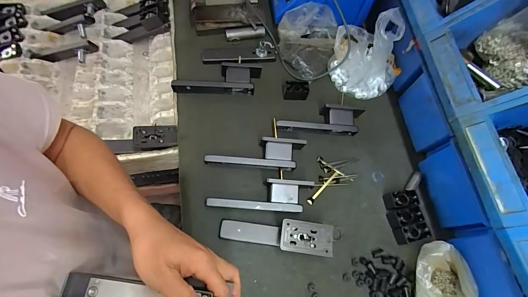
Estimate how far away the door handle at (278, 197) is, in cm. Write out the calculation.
Edges: (206, 199), (302, 206)
Physical size ≈ 17.1 cm
Apparent size = sqrt((302 - 206)^2 + (206 - 199)^2) = 96 px
Focal length ≈ 260 px
Distance = focal length * physical size / apparent size = 260 * 17.1 / 96 = 46.3 cm
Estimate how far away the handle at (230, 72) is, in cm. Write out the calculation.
Edges: (171, 82), (254, 84)
Physical size ≈ 17.5 cm
Apparent size = sqrt((254 - 171)^2 + (84 - 82)^2) = 83 px
Distance = focal length * physical size / apparent size = 260 * 17.5 / 83 = 54.8 cm
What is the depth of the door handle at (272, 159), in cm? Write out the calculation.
Edges: (204, 155), (296, 163)
Physical size ≈ 17.4 cm
Apparent size = sqrt((296 - 204)^2 + (163 - 155)^2) = 92 px
Distance = focal length * physical size / apparent size = 260 * 17.4 / 92 = 49.2 cm
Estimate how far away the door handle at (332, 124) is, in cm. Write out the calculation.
Edges: (275, 121), (358, 127)
Physical size ≈ 17.3 cm
Apparent size = sqrt((358 - 275)^2 + (127 - 121)^2) = 83 px
Distance = focal length * physical size / apparent size = 260 * 17.3 / 83 = 54.2 cm
